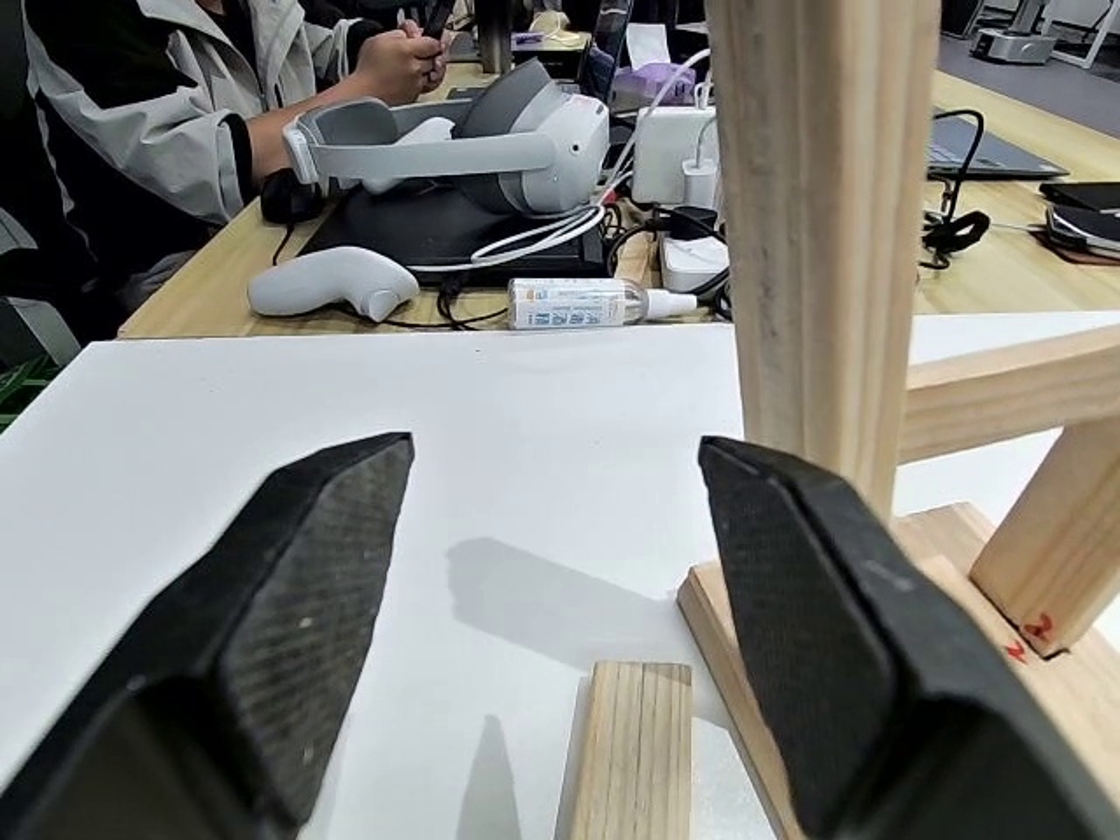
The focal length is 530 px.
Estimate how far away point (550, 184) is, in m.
0.435
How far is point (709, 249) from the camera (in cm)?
43.7
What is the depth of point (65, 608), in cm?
23.6
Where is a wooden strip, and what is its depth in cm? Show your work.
Position in the image: (636, 762)
Endpoints: (583, 750), (689, 752)
Size in pixels = √((689 - 583)² + (752 - 750)²) = 106 px
Actual size ≈ 3.5 cm
Distance from the camera = focal length · actual size / size in pixels = 530 · 3.5 / 106 = 17.5 cm
